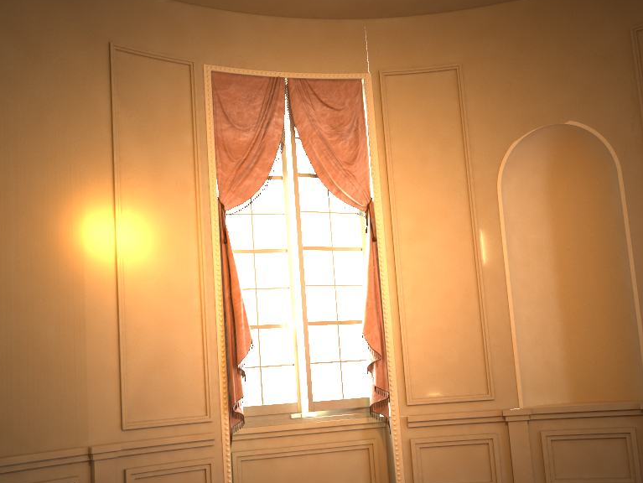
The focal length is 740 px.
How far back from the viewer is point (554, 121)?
241 inches

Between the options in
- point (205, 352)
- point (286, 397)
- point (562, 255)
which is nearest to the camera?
point (205, 352)

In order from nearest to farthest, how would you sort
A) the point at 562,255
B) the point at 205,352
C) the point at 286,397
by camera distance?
the point at 205,352 → the point at 286,397 → the point at 562,255

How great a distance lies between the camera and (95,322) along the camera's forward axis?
505 centimetres

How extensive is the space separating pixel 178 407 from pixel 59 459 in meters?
0.94

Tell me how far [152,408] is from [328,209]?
221 centimetres

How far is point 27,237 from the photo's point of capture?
189 inches

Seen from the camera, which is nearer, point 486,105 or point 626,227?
point 626,227

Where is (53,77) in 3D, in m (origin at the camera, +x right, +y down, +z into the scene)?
(-1.85, -1.13, 5.17)

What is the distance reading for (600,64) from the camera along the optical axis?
19.8ft

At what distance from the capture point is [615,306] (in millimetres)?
6024

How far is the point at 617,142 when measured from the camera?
19.3ft

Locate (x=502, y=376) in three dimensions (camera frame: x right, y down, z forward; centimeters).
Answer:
(144, 107, 589)

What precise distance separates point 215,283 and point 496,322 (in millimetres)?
2270

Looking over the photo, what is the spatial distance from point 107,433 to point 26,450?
1.90ft

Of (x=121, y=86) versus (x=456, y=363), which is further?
(x=456, y=363)

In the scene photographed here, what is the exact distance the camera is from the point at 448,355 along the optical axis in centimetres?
597

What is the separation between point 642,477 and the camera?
5.46m

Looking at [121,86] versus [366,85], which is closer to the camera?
[121,86]

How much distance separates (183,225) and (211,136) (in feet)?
2.57

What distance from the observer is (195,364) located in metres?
5.47

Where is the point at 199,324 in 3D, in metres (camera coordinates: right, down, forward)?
(-0.91, 0.62, 5.55)

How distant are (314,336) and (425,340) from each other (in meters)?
0.90
